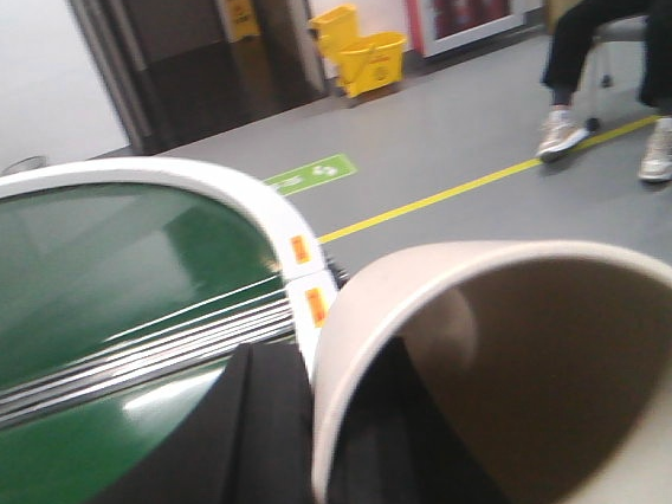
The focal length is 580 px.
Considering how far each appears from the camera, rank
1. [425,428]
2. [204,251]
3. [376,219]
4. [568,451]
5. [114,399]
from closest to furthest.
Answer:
[425,428]
[568,451]
[114,399]
[204,251]
[376,219]

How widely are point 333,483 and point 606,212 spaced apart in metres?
2.34

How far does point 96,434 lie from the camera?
2.294 ft

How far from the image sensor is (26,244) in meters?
1.10

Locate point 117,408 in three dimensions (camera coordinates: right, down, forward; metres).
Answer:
(-0.270, 0.194, 0.725)

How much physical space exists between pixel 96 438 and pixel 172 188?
0.73 m

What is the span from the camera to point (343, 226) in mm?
2555

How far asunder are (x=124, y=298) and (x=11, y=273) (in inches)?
10.46

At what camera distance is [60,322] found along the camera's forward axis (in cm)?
83.1

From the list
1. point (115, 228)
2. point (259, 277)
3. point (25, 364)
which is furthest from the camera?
point (115, 228)

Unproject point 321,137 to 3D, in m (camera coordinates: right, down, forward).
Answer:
(-0.086, -0.680, 3.451)

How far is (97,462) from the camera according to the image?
0.68 m

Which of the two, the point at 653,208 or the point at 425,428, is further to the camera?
the point at 653,208

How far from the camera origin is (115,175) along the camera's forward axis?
1382mm

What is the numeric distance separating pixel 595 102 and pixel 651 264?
10.538 feet

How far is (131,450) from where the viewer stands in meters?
0.68

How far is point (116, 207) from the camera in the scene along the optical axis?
131.3 cm

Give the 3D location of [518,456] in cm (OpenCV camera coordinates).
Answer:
(4.8, 5.4, 15.8)

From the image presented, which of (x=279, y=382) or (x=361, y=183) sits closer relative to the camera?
(x=279, y=382)

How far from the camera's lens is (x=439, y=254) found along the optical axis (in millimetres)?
111

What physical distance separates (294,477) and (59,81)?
3678 millimetres

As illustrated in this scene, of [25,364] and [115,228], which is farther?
[115,228]

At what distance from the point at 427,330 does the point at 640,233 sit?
2.13m
